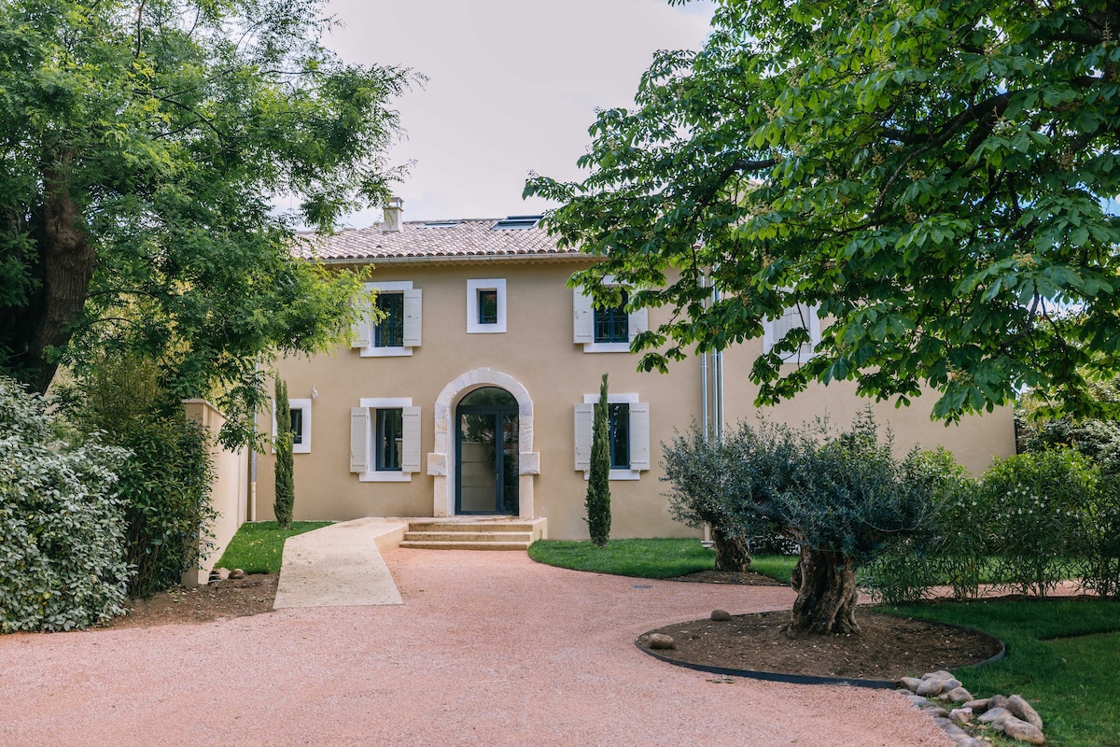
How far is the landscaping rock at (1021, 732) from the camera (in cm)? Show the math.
Endpoints: (1003, 723), (1045, 739)
Real span ≈ 22.7 cm
Span in pixels = √((1045 − 1003)² + (739 − 723)²) = 45 px
Focal length ≈ 880 px
Distance from the camera = focal length × real span ÷ span in pixels = 880 × 22.7 ÷ 45 = 443.9 cm
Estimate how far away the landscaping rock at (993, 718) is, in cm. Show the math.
Endpoints: (979, 716), (1013, 716)
Real span ≈ 18.5 cm
Span in pixels = 1013 − 979 = 34 px
Distance from the camera = focal length × real span ÷ span in pixels = 880 × 18.5 ÷ 34 = 478.8 cm
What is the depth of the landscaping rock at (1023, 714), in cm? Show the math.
Endpoints: (1008, 697), (1041, 728)
Real span ≈ 24.7 cm
Span in pixels = √((1041 − 1008)² + (728 − 697)²) = 45 px
Distance from the camera = focal length × real span ÷ span in pixels = 880 × 24.7 ÷ 45 = 483.0 cm
